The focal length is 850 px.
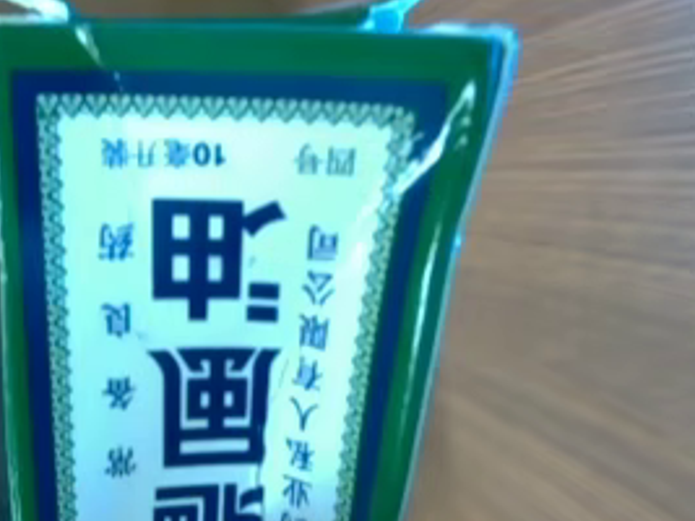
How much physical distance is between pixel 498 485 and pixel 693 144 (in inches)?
5.92

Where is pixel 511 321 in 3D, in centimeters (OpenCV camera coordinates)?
(5.7, 2.3, 32.0)

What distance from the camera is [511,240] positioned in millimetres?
322

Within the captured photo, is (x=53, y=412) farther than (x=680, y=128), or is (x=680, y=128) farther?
(x=680, y=128)

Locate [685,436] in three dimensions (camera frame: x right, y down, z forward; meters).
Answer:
(0.083, 0.045, 0.227)

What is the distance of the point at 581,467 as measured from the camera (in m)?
0.272

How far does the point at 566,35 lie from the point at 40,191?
0.259 m

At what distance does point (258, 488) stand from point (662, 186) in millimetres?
201

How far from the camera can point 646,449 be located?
0.796 feet

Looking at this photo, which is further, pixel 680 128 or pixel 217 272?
pixel 680 128

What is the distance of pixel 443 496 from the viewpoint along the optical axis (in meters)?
0.379

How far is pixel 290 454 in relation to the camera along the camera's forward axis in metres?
0.061

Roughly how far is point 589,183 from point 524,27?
0.072 metres

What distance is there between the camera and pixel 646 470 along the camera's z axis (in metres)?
0.242

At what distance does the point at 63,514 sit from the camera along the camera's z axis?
0.189 ft

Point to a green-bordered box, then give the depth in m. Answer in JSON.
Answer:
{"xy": [217, 389], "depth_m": 0.058}

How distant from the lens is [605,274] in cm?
26.5
